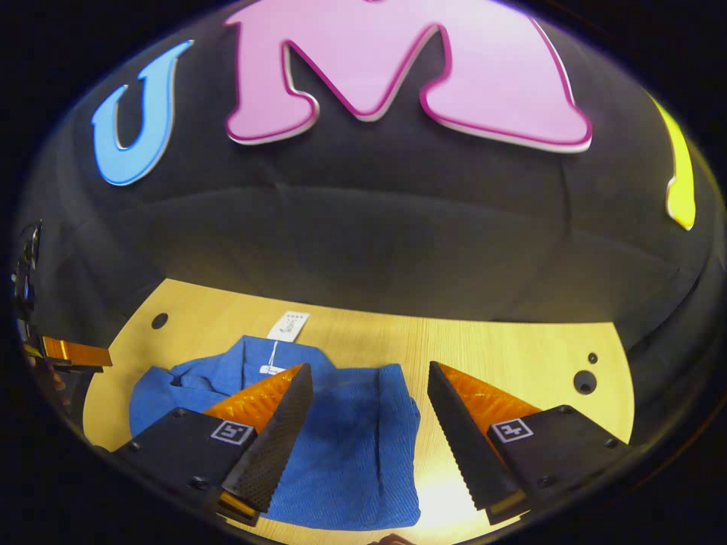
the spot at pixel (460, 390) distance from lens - 10.3 centimetres
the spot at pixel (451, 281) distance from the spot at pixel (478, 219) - 11.4 centimetres
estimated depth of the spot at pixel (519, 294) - 30.6 centimetres
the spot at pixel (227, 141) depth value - 20.8 centimetres
